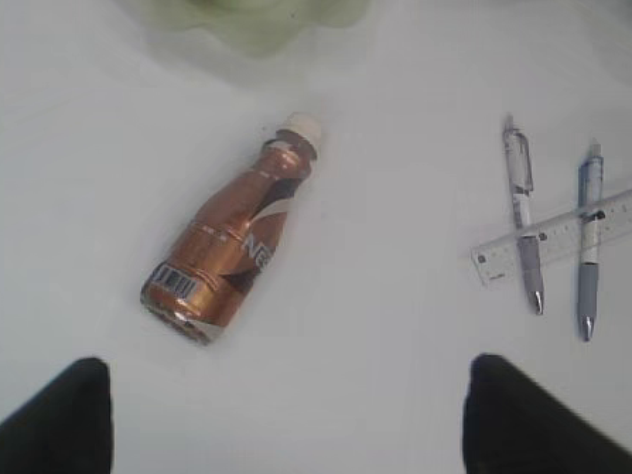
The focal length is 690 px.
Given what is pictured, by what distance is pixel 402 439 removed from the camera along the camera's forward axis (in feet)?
1.530

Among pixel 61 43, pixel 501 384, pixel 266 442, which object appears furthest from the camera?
pixel 61 43

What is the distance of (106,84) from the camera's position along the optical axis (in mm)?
490

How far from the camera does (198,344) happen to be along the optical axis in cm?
45.8

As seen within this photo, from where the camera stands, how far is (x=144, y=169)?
480 mm

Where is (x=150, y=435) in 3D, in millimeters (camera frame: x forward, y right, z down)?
(440, -105, 126)

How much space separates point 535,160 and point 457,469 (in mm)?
231

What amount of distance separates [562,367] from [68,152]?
37.3 cm

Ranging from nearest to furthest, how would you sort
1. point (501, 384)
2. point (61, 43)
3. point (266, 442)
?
point (501, 384), point (266, 442), point (61, 43)

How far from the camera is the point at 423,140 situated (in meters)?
0.521

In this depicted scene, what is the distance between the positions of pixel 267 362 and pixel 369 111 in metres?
0.200

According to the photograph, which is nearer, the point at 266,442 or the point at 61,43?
the point at 266,442

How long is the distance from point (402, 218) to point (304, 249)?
0.247 ft

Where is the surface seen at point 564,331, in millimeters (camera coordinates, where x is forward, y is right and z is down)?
(504, 174, 66)

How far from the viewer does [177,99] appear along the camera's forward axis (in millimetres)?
496

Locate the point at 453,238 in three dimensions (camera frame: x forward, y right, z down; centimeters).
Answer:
(50.6, 9.8, 0.1)

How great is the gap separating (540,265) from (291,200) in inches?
7.32

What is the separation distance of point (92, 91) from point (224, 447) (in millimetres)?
262

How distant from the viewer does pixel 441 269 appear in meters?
0.499

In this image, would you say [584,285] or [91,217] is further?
[584,285]

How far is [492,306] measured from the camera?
1.637 feet

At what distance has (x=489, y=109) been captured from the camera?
0.537 m
